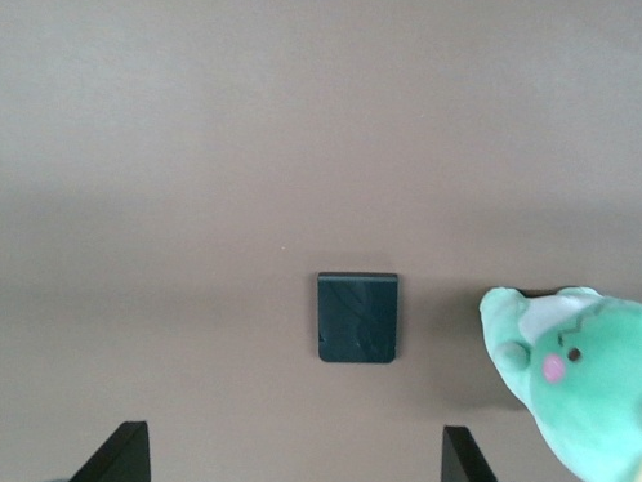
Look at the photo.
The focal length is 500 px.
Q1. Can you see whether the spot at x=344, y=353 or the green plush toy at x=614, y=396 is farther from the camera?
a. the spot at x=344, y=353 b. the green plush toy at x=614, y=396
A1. a. the spot at x=344, y=353

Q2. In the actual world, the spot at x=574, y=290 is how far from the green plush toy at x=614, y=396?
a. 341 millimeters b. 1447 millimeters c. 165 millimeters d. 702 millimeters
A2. c. 165 millimeters

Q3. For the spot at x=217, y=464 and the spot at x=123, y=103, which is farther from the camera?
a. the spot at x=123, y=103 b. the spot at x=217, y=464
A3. b. the spot at x=217, y=464

